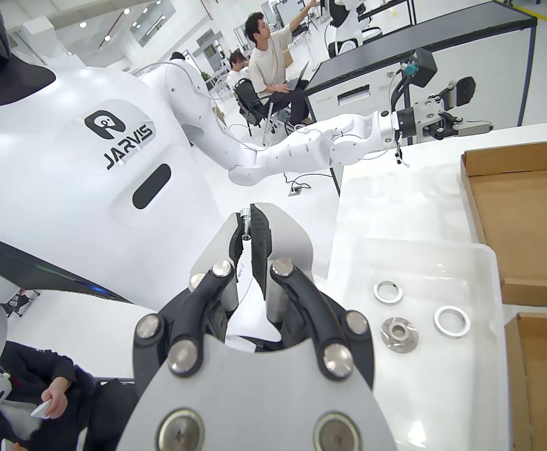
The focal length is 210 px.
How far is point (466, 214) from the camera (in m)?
0.393
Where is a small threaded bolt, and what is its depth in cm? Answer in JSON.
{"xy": [245, 213], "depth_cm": 13.0}
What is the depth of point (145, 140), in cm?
23.1
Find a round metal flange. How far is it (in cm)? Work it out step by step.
Position in the image: (399, 334)
Edge pixels: (381, 335), (418, 335)
Size in pixels = 418 - 381 = 37 px
Actual size ≈ 5.6 cm
Distance from the camera = focal length · actual size / size in pixels = 210 · 5.6 / 37 = 31.8 cm
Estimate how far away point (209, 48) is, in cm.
475.0
